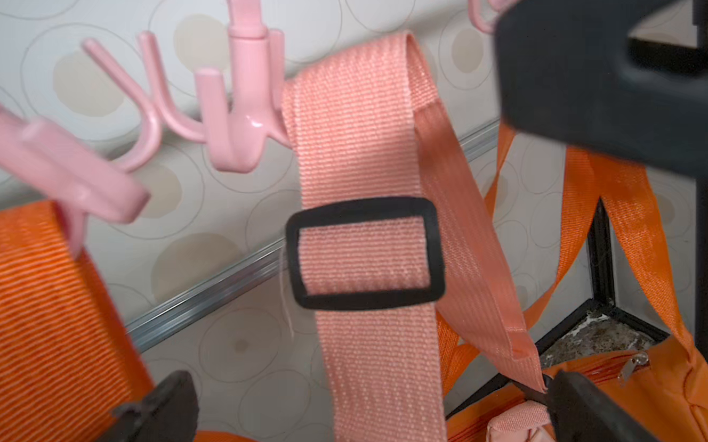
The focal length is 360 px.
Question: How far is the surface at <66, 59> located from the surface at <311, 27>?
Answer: 9 inches

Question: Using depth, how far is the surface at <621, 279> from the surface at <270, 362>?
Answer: 28 inches

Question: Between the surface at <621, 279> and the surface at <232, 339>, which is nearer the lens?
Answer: the surface at <232, 339>

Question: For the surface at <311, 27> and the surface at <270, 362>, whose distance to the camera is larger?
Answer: the surface at <270, 362>

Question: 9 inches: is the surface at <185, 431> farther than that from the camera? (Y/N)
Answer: N

